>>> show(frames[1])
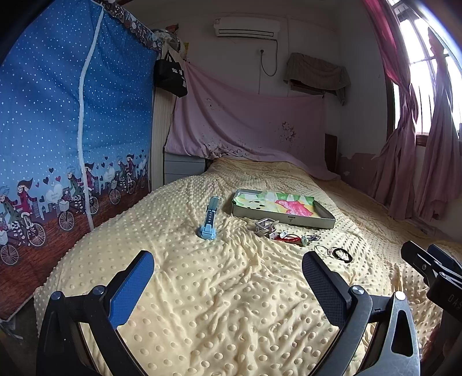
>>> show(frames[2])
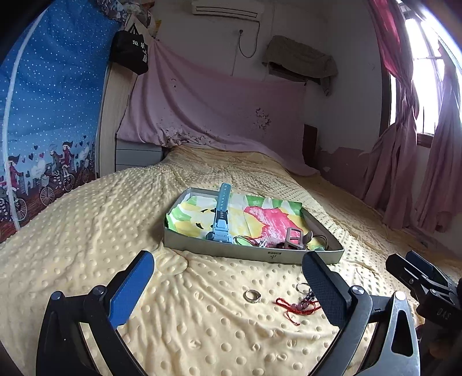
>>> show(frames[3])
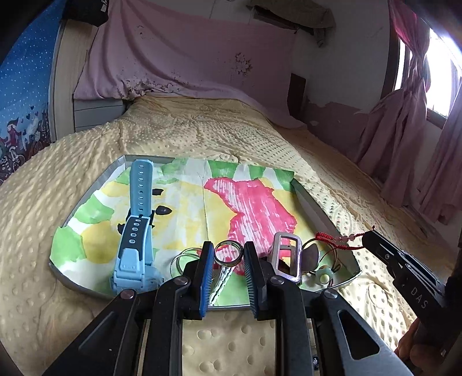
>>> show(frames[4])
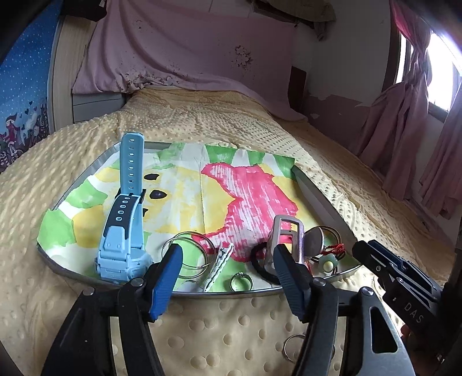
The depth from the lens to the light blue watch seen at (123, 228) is ten centimetres.
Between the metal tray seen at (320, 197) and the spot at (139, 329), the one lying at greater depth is the metal tray seen at (320, 197).
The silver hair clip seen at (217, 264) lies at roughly fifteen centimetres from the camera.
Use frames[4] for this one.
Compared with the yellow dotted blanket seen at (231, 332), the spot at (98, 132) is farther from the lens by twenty centimetres.
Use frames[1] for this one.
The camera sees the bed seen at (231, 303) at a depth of twenty-four centimetres.
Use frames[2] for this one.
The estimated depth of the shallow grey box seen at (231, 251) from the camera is twenty-seven centimetres.
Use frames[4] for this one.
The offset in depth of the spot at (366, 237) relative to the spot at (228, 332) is fourteen centimetres.
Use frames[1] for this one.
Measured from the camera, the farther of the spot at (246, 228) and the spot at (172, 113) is the spot at (172, 113).
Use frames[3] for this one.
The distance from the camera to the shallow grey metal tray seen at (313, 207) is twenty-nine centimetres.
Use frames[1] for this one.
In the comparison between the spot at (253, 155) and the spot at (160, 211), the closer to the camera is the spot at (160, 211).
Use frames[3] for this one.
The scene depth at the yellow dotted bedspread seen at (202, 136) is fifty-three centimetres.
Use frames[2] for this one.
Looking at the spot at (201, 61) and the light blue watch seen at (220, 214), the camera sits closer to the light blue watch seen at (220, 214).
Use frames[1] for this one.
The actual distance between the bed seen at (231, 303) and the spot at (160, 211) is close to thirty-four centimetres.
